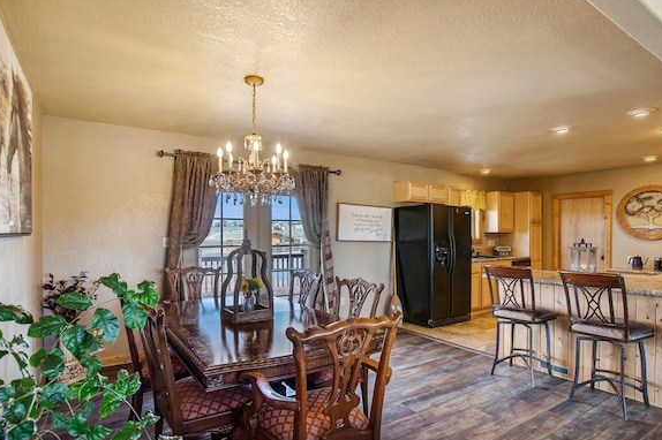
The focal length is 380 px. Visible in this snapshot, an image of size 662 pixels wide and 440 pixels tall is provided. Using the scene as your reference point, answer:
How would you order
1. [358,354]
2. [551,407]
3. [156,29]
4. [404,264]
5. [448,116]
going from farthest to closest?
[404,264], [448,116], [551,407], [156,29], [358,354]

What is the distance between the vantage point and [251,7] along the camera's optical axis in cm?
183

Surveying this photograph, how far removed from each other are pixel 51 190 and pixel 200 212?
4.33ft

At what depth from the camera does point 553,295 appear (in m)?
3.63

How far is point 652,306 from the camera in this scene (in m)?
3.01

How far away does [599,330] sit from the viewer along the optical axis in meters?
2.84

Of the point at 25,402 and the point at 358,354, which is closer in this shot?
the point at 25,402

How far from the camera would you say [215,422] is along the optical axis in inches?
76.2

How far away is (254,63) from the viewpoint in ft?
7.95

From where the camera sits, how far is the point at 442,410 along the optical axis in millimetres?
2880

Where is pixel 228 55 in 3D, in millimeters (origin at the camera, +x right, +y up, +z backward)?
(-617, 995, -2316)

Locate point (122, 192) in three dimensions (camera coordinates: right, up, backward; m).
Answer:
(-2.10, 0.27, -3.86)

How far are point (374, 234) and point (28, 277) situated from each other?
400 centimetres

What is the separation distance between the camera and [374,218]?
219 inches

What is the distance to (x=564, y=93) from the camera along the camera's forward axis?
2858 millimetres

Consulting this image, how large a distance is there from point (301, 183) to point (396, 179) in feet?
5.76

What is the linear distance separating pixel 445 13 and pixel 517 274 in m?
2.31

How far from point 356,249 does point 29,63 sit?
13.2 ft

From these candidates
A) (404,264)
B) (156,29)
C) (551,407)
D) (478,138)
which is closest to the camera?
(156,29)

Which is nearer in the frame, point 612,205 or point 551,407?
point 551,407

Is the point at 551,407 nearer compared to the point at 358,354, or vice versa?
the point at 358,354

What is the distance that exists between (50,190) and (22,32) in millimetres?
1924

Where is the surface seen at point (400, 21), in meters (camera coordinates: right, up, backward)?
(0.35, 1.00, -1.92)
